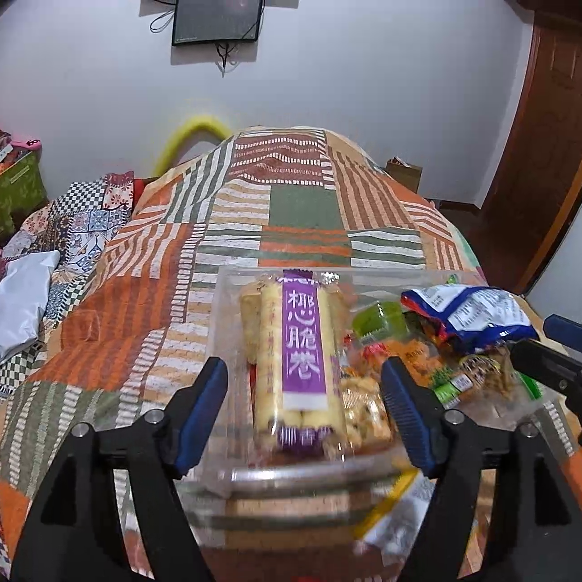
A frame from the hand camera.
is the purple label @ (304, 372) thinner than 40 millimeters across Yep
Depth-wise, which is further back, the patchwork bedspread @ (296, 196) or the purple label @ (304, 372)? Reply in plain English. In terms of distance to the camera, between the patchwork bedspread @ (296, 196) and the purple label @ (304, 372) the larger belongs to the patchwork bedspread.
